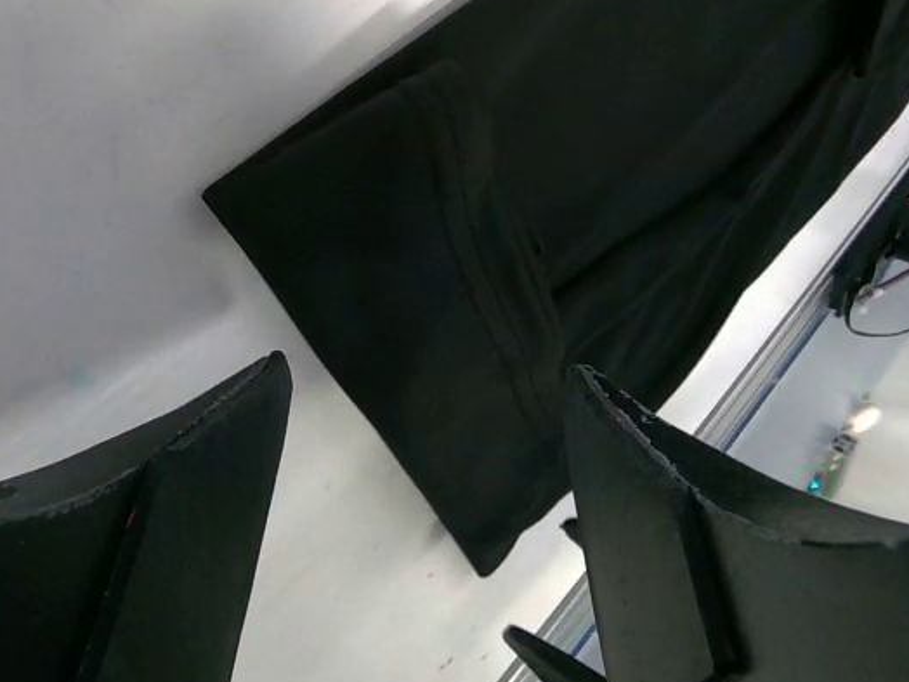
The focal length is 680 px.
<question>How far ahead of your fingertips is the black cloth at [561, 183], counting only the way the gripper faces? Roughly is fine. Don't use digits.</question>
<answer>ninety millimetres</answer>
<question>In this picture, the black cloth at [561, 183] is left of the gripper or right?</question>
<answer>right</answer>
